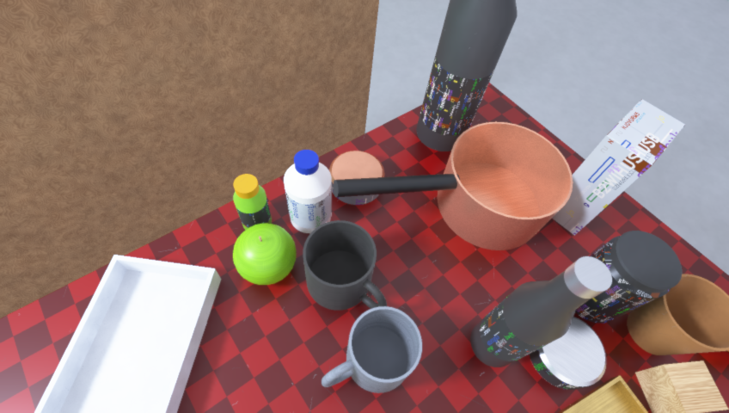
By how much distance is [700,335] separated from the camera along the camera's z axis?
49.8cm

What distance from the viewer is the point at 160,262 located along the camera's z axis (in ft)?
1.646

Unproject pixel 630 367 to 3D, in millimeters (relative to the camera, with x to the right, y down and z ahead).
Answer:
(342, 207, 509)

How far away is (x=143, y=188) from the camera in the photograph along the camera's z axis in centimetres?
93.0

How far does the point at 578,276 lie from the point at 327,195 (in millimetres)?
310

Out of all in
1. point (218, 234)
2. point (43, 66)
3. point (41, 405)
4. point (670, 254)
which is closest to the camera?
point (41, 405)

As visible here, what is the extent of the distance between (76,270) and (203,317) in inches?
28.60

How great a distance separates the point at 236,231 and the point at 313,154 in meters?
0.179

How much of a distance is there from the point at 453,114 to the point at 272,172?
718 mm

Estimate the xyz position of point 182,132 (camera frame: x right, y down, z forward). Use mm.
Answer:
(-407, -165, 885)

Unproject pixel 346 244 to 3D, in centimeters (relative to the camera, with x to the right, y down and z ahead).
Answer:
(-2.5, 5.3, 54.5)

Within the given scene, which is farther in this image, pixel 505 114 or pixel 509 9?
pixel 505 114

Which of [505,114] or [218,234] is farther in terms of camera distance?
[505,114]

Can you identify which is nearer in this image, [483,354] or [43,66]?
[483,354]

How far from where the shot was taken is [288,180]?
0.503 metres

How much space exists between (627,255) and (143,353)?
1.894 feet

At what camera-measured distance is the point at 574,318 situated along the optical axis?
0.502 meters

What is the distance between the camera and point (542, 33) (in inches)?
92.41

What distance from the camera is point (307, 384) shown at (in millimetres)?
471

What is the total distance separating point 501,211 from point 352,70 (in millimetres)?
648

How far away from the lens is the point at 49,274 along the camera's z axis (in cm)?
94.6

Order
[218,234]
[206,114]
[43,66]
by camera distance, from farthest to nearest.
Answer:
[206,114] > [43,66] > [218,234]

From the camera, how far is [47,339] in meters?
0.476
